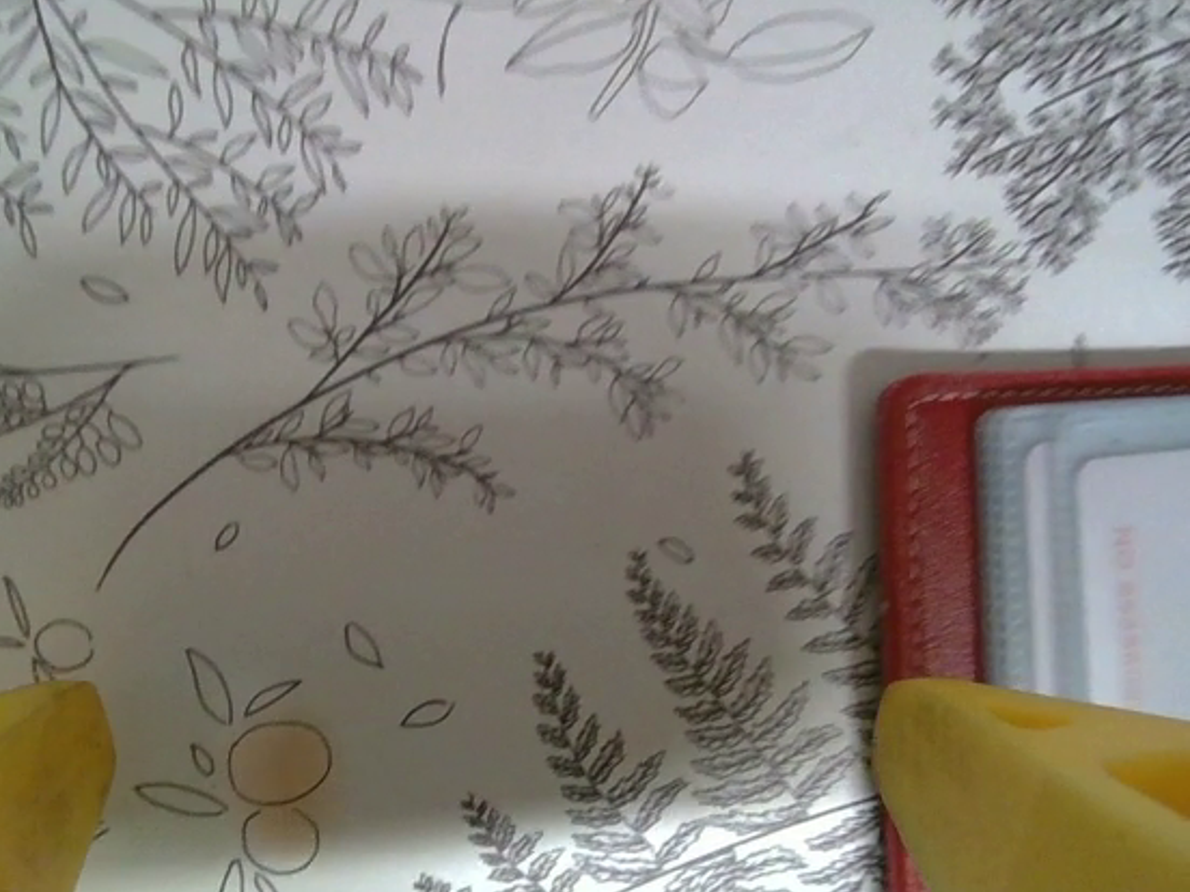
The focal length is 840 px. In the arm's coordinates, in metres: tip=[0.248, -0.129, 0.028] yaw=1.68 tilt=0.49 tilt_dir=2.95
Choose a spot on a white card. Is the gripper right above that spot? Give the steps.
White card: pixel (1135, 533)
Where the gripper would land: (503, 670)
Gap right in the image ~ 0.093 m
Gap up in the image ~ 0.014 m
Image right, in the arm's axes = (cos(yaw), sin(yaw)) = (cos(1.68), sin(1.68)) = (-0.109, 0.994)
Image up, in the arm's axes = (-sin(yaw), cos(yaw)) = (-0.994, -0.109)
Move = gap right * image right + gap up * image up = 0.093 * (-0.109, 0.994) + 0.014 * (-0.994, -0.109) = (-0.024, 0.091) m
Goal = tip + move = (0.248, -0.129) + (-0.024, 0.091) = (0.224, -0.038) m
Distance to move = sqrt((-0.024)**2 + 0.091**2) = 0.094 m
Lined up (within 0.02 m)? 0.094 >= 0.02, so no
